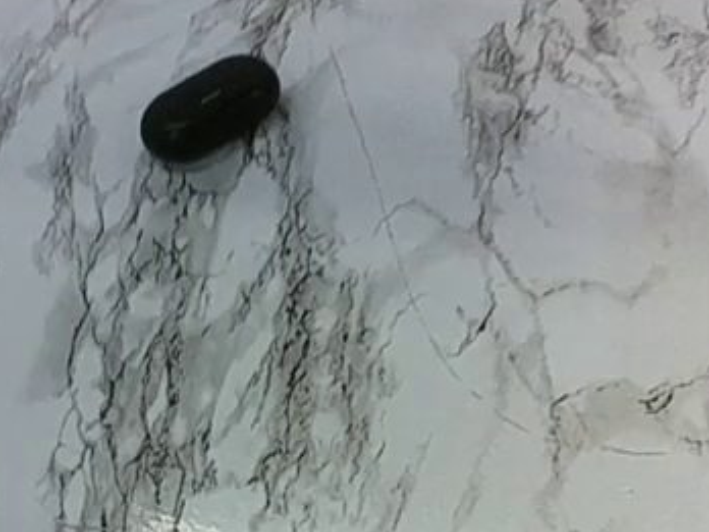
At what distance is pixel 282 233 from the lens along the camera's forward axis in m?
0.28

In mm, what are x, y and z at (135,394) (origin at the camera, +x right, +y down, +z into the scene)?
(-82, 47, 246)

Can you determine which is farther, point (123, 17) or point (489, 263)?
point (123, 17)

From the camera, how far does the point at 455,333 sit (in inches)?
9.61

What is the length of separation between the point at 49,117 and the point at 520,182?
0.789ft

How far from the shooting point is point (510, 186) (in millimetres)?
276

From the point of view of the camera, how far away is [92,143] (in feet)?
1.05

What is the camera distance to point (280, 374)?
24.3cm

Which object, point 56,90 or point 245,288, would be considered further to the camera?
point 56,90

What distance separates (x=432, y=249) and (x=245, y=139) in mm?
103

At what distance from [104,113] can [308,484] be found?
21.8 centimetres

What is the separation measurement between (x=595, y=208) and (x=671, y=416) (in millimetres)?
89

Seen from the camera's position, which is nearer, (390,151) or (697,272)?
(697,272)

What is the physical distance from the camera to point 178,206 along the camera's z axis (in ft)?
0.95

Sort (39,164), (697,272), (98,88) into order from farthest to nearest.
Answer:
(98,88) → (39,164) → (697,272)

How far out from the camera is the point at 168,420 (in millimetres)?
239

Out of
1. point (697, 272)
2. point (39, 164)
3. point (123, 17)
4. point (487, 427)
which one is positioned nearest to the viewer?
point (487, 427)

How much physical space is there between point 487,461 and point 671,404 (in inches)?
2.73

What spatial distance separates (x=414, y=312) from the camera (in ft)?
0.82

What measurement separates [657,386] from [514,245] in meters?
0.08

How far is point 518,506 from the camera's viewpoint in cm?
20.9

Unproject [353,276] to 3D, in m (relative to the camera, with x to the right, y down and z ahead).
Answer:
(0.000, 0.004, 0.262)

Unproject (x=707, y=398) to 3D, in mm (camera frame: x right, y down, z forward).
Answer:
(126, 44, 220)
